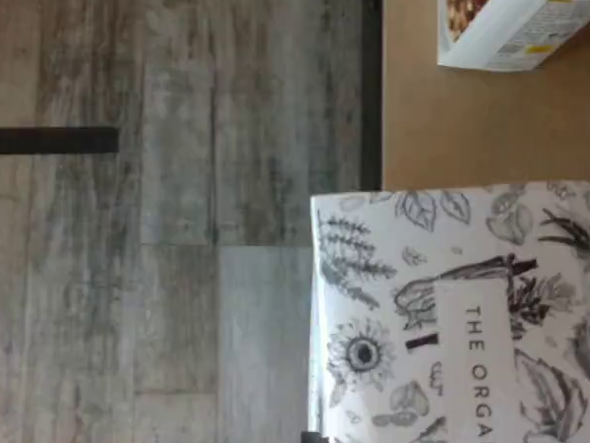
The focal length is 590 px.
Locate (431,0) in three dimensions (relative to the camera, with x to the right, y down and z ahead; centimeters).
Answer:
(8.2, -13.3, 35.8)

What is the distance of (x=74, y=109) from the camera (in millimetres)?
412

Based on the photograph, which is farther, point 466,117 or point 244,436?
point 244,436

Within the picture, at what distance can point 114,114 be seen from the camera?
41.3cm

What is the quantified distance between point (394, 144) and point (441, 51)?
0.197 ft

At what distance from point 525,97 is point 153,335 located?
0.277 meters

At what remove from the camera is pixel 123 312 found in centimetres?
39.6

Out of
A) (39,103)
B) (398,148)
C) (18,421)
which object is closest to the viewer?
(398,148)

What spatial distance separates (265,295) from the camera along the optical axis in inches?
15.85

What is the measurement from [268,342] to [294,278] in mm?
46

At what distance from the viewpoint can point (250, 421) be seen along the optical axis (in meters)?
0.391

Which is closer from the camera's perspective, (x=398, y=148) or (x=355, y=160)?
(x=398, y=148)

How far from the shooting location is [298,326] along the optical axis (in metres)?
0.401

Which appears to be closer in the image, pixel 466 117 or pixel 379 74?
pixel 466 117

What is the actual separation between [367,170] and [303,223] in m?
0.059

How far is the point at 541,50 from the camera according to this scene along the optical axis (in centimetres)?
32.1

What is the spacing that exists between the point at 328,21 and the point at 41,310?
280 millimetres

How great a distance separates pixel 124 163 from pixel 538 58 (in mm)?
269

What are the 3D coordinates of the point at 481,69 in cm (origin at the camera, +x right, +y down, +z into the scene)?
(11.0, -8.9, 34.9)

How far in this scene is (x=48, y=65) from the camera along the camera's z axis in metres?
0.415

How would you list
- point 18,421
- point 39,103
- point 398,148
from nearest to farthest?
point 398,148
point 18,421
point 39,103

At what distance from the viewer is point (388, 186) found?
0.344 metres

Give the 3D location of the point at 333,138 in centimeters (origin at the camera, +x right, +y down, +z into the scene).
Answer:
(2.8, -5.9, 42.0)
